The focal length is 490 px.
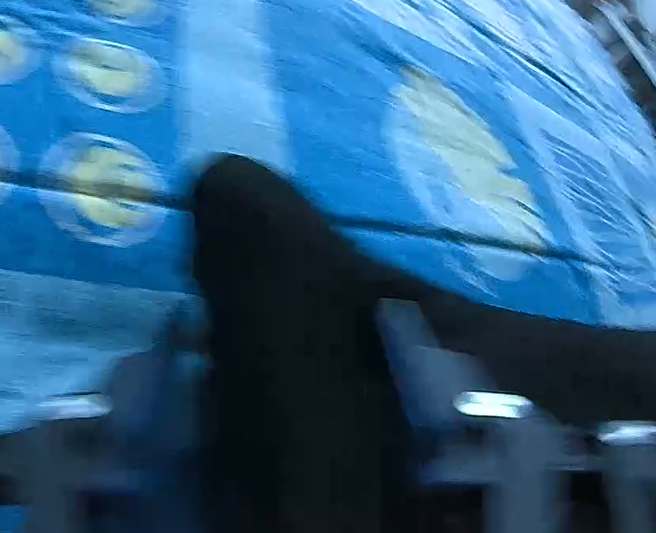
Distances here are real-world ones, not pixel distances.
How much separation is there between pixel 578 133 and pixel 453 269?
0.343m

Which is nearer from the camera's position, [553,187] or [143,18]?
[143,18]

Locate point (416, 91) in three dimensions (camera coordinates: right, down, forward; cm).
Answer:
(5.3, -10.0, 26.6)

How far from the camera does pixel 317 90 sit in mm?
209

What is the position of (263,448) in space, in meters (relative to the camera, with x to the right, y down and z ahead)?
(-0.013, 0.041, 0.101)

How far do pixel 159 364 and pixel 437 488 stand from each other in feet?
0.190

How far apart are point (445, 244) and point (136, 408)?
0.164 m

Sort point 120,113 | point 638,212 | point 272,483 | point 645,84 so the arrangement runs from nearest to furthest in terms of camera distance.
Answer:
point 272,483 < point 120,113 < point 638,212 < point 645,84

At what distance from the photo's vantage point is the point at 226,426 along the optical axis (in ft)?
0.352

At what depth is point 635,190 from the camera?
19.90 inches

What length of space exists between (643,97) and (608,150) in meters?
1.644

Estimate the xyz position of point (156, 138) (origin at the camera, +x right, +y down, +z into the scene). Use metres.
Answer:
(-0.056, -0.041, 0.147)

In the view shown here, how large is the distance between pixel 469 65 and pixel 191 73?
0.832 ft

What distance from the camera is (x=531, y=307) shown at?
23.7 cm

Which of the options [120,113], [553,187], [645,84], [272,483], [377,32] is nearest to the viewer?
[272,483]

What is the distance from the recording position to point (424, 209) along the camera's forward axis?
0.216 meters

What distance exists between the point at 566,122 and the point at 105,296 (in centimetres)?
46.8

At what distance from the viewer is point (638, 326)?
0.330 meters

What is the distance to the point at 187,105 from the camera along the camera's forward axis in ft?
0.525

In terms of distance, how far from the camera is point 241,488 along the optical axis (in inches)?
3.88

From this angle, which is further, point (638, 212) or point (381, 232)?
point (638, 212)

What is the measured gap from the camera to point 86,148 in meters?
0.129

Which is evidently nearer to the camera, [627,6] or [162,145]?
[162,145]
